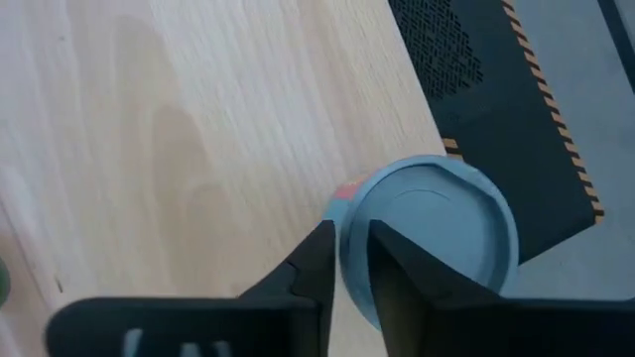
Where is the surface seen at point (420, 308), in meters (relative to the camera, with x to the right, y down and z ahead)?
(0.020, 0.026, 0.063)

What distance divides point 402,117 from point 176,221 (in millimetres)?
128

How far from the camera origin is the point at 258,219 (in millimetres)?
162

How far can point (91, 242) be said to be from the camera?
154 mm

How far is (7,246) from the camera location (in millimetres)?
150

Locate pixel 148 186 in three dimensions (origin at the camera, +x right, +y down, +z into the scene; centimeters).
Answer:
(-8.5, 0.4, 15.7)

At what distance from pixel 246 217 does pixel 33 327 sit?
0.11 meters

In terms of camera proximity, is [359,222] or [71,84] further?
[71,84]

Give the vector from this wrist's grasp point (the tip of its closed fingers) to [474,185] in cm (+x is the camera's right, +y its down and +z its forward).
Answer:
(4.3, -1.6, 0.3)

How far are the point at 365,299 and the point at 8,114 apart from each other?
7.26 inches

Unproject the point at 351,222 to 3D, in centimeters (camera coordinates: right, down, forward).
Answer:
(1.0, 1.5, 10.9)

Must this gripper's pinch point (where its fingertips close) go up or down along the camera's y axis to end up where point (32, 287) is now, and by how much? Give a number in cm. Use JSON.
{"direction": "down", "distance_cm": 3.2}

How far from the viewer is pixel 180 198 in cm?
15.9

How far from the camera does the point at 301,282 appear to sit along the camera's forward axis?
64mm

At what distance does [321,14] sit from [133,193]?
13.3 cm

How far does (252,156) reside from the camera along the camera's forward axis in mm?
163

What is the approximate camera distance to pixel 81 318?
0.04 meters

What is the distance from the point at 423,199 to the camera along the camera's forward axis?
0.11 metres

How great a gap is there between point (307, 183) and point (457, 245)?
7.9cm

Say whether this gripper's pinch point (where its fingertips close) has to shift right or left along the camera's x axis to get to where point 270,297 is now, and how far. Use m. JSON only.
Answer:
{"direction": "left", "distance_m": 0.020}

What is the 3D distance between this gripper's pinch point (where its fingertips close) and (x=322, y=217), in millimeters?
54

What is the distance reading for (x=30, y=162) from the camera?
0.15 metres

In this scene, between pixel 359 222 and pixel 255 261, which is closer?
pixel 359 222

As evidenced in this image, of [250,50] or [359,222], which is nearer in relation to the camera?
[359,222]

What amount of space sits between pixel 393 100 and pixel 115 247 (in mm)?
158
